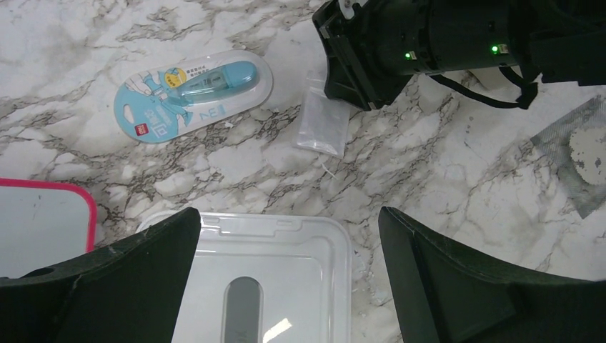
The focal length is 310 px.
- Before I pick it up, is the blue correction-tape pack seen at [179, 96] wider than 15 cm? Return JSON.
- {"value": false}
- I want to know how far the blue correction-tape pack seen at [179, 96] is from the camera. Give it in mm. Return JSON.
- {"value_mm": 319}
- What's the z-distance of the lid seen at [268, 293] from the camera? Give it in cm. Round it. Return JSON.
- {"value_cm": 30}
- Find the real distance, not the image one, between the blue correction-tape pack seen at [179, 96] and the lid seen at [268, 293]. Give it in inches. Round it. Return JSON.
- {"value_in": 9}
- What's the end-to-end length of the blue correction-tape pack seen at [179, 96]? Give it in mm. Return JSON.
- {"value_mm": 169}
